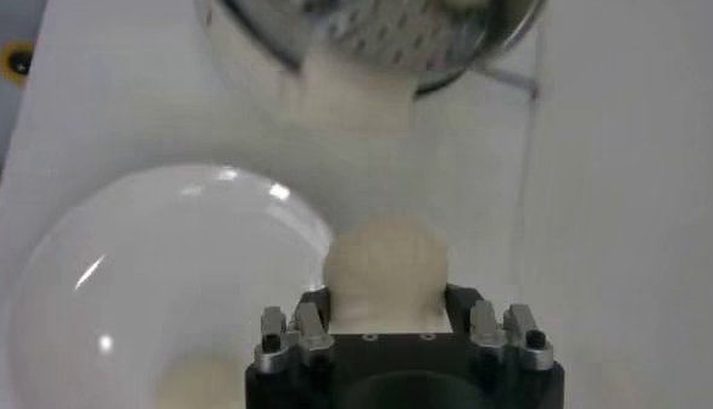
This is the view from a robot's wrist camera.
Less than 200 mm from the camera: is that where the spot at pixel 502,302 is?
Nope.

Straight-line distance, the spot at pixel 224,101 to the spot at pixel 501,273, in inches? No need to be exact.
17

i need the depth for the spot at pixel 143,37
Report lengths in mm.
411

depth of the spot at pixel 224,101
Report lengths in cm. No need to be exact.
44

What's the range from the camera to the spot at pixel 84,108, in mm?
391

